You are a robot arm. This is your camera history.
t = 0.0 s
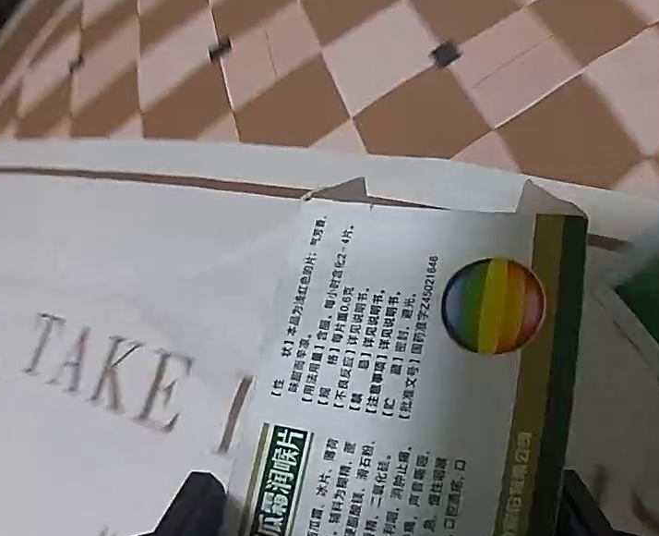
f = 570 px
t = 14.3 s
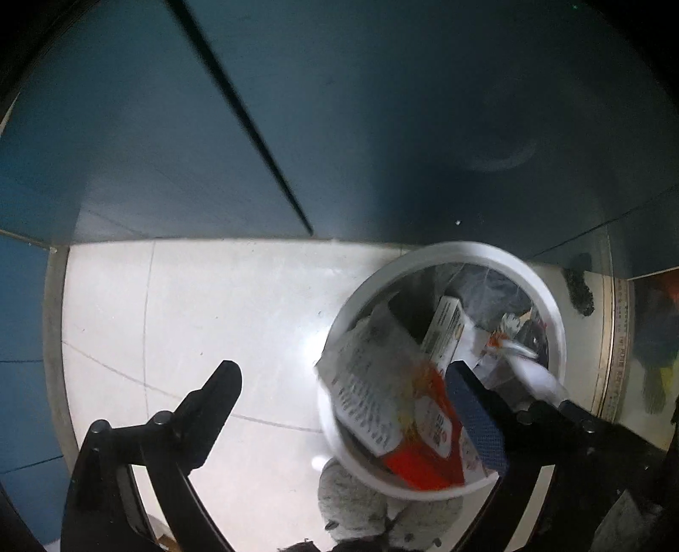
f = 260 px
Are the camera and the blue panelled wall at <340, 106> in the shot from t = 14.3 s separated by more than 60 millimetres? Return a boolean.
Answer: True
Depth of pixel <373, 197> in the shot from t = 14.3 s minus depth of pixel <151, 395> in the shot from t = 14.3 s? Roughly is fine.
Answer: -215 millimetres
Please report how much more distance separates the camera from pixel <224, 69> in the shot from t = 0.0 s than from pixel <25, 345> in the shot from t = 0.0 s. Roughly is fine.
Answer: 42 millimetres
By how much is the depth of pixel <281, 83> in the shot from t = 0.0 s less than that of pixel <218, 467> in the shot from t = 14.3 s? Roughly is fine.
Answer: 162 millimetres
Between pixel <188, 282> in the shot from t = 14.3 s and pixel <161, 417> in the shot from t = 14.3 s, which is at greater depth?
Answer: Pixel <188, 282> in the shot from t = 14.3 s
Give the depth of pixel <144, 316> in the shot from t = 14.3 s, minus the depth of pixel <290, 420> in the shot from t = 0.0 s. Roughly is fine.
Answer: 384 millimetres
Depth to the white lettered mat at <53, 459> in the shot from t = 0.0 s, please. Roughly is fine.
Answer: 202 millimetres
